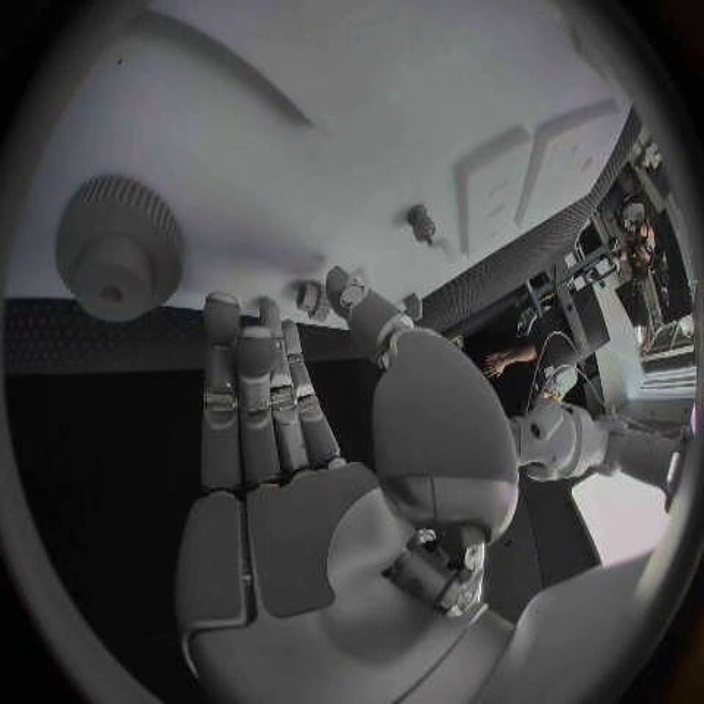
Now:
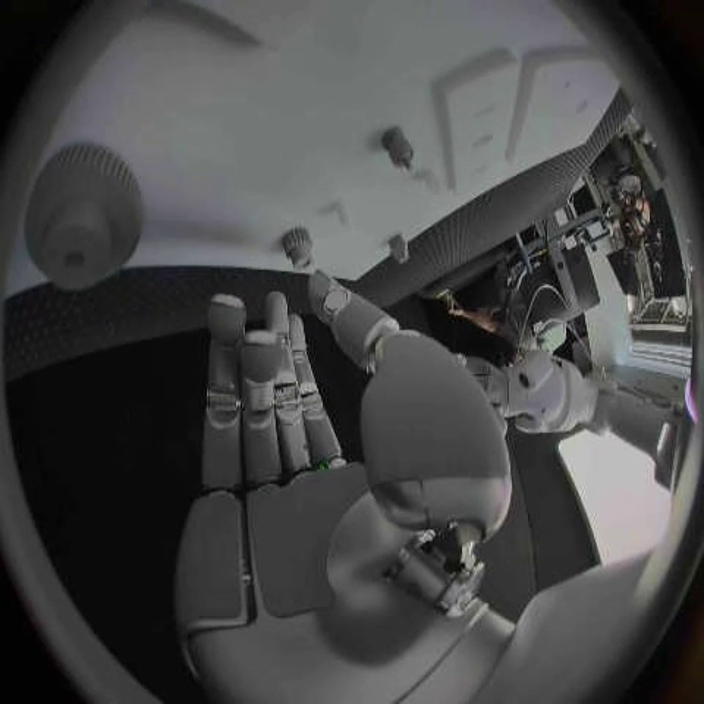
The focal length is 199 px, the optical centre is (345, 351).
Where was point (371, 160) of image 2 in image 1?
[396, 233]
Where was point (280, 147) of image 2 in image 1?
[318, 221]
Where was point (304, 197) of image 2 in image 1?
[333, 263]
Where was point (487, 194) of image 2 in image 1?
[498, 252]
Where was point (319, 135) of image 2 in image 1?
[352, 213]
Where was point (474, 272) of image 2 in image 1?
[485, 319]
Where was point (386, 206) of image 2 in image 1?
[405, 270]
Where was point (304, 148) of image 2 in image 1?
[338, 224]
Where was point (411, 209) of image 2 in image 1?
[427, 271]
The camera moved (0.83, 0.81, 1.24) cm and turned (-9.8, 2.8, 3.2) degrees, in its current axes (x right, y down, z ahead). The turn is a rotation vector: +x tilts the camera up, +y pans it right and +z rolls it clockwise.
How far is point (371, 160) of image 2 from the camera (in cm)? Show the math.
Same point in image 1: (396, 233)
Lens distortion: too large to triangulate
Depth ≈ 10.1 cm
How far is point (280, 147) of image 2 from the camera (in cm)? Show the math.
Same point in image 1: (318, 221)
Lens distortion: too large to triangulate
Depth ≈ 7.1 cm
